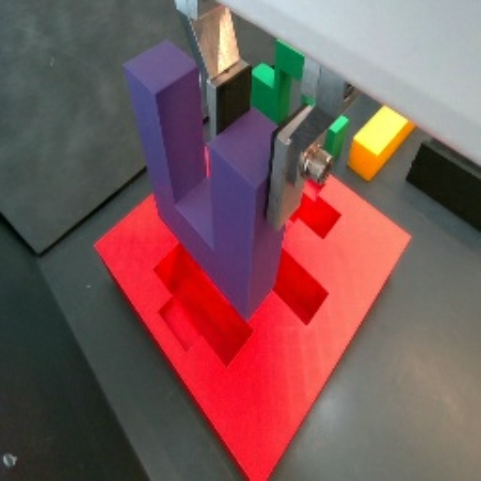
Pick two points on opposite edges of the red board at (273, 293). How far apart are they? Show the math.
True size ~ 23.6 cm
Endpoints: (172, 361), (386, 218)
Apparent size = sqrt((386 - 172)**2 + (361 - 218)**2) = 257 px
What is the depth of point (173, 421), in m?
0.273
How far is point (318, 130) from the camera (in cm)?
10.9
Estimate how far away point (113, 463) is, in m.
0.230
